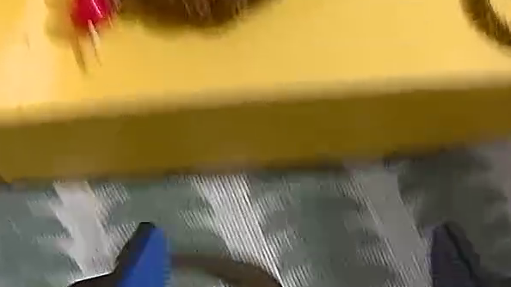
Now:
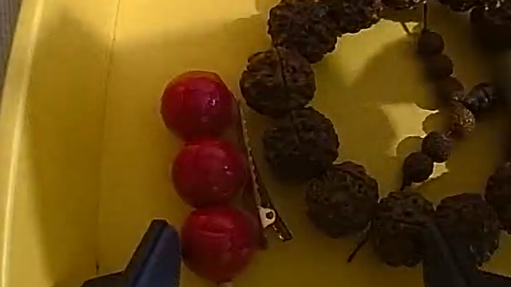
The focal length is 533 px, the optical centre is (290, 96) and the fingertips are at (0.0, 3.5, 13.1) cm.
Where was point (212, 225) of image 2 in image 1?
[89, 4]
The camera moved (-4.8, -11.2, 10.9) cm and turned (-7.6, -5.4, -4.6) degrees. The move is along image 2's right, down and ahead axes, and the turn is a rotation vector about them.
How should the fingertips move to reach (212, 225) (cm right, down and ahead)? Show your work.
Match in image 1: (89, 4)
Lens distortion: significant, but it mostly cancels in the depth
Corrected for the turn = (89, 4) rotated by (7.6, 5.4, 4.6) degrees = (150, -81)
Disparity in y = -81 - 225 = -306 px
Pixels from centre = -81 - 96 = -177 px
Depth = (focal length * move down - pixels from centre * move ahead) / disparity = (533 * (-11.2) - (-177) * 10.9) / (-306) = (-5969.6 - (-1929.3)) / (-306) = -4040.3 / (-306) = 13.2 cm
Right of the camera = (x - centre x) * depth / focal length = (212 - 290) * 13.2 / 533 = -1.9 cm
Down from the camera = (y - centre y) * depth / focal length = (225 - 96) * 13.2 / 533 = 3.2 cm
From the fingertips = (right, down, depth) - fingertips = (-1.9, 3.2, 13.2) - (0.0, 3.5, 13.1) = (-1.9, -0.3, 0.1) cm
Would closing now pinch that exact spot? yes
